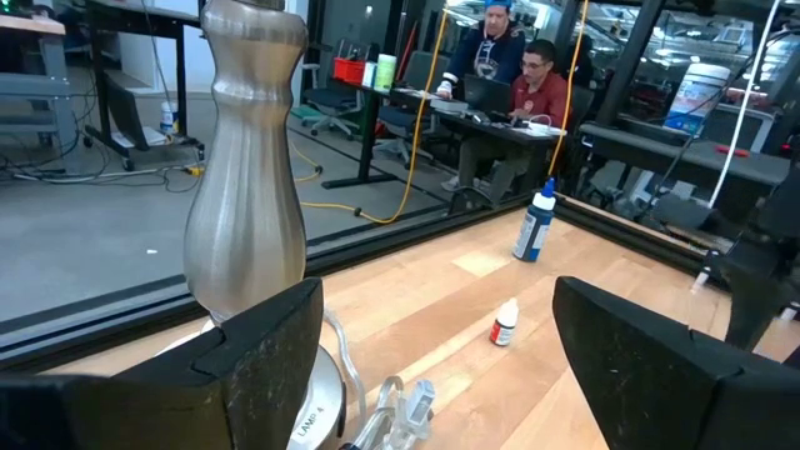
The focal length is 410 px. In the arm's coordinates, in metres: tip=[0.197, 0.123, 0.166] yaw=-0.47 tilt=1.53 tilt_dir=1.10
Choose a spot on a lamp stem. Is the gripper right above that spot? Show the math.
Lamp stem: at (248, 163)
Going straight down, the gripper lands: below the image
Gap right in the image ≈ -0.076 m
Gap up in the image ≈ 0.065 m
Image right, in the arm's axes = (cos(yaw), sin(yaw)) = (cos(-0.47), sin(-0.47)) = (0.892, -0.453)
Image up, in the arm's axes = (-sin(yaw), cos(yaw)) = (0.453, 0.892)
Move = gap right × image right + gap up × image up = -0.076 × (0.892, -0.453) + 0.065 × (0.453, 0.892) = (-0.038, 0.092) m
New position = tip + move = (0.197, 0.123) + (-0.038, 0.092) = (0.159, 0.215) m
Distance to move = √((-0.038)² + 0.092²) = 0.100 m
Lined up (within 0.02 m)? 0.100 ≥ 0.02, so no
